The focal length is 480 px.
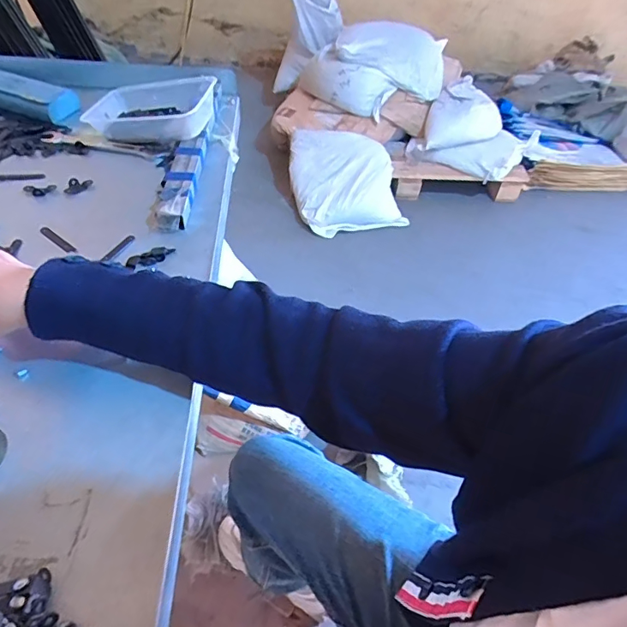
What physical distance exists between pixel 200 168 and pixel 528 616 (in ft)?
1.75

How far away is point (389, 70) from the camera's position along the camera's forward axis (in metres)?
1.98

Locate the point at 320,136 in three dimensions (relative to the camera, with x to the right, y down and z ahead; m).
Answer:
(0.028, -0.690, 1.858)

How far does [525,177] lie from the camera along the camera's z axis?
86.34 inches

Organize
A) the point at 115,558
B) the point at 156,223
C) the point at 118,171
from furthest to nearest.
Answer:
the point at 118,171 > the point at 156,223 > the point at 115,558

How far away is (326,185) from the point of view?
1.93 m

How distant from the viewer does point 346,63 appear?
1.98m

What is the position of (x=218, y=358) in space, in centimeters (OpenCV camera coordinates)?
(-6.8, 3.2, 34.0)

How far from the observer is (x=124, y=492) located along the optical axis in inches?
12.93

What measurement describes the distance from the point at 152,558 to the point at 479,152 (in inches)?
83.17

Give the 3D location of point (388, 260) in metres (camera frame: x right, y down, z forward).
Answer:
(0.301, -0.212, 1.915)

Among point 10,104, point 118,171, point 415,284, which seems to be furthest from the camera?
point 415,284

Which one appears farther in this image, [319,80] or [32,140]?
[319,80]

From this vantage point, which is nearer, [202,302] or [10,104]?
[202,302]

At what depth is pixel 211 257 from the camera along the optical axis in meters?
0.51

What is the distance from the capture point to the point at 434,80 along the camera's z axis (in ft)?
6.64

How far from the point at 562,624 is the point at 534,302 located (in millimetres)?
1785

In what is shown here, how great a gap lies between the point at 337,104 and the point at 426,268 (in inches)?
31.36

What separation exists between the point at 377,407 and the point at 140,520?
0.18 m

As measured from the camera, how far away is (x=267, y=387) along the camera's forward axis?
1.106 feet

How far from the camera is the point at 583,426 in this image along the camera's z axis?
205 millimetres

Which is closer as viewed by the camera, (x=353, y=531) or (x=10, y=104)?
(x=353, y=531)

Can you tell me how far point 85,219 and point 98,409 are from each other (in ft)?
0.80
